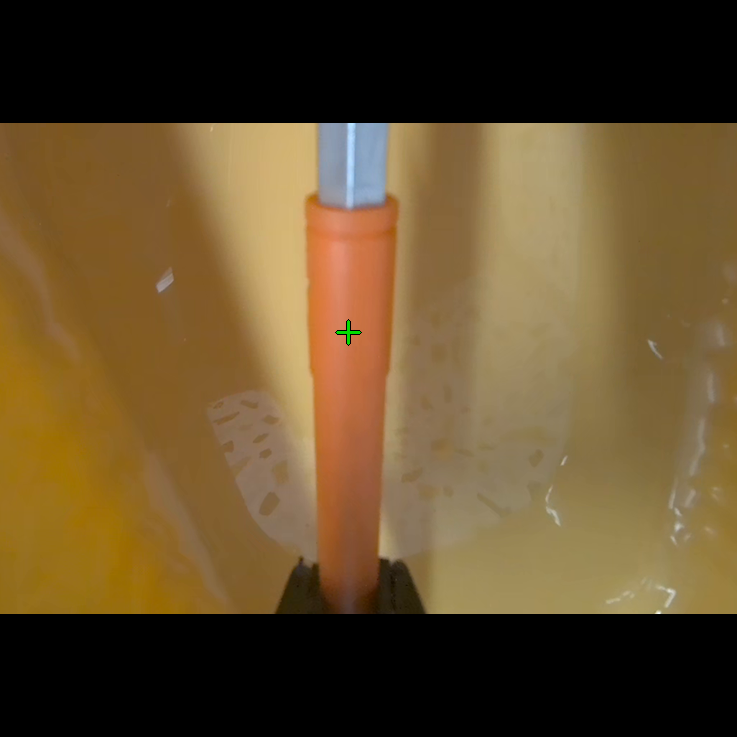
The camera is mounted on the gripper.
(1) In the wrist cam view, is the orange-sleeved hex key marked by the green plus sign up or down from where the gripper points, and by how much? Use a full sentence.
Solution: The vertical component of the orange-sleeved hex key marked by the green plus sign's offset from the gripper axis, in the wrist image, is 2.3 inches up.
